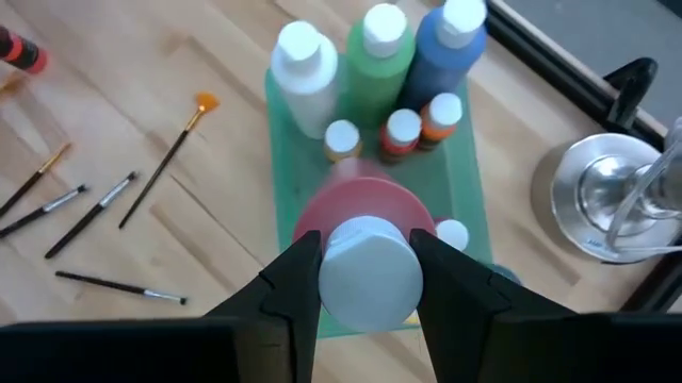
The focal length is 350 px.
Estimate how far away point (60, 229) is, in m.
0.381
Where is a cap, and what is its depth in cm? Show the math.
Position in the image: (385, 22)
Edges: (364, 29), (404, 32)
Apparent size = √((404 − 364)² + (32 − 29)²) = 40 px
Physical size ≈ 2.6 cm
Depth = focal length × physical size / apparent size = 350 × 2.6 / 40 = 22.8 cm
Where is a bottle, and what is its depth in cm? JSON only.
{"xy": [304, 62], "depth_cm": 22.5}
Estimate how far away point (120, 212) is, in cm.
38.1
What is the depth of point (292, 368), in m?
0.063
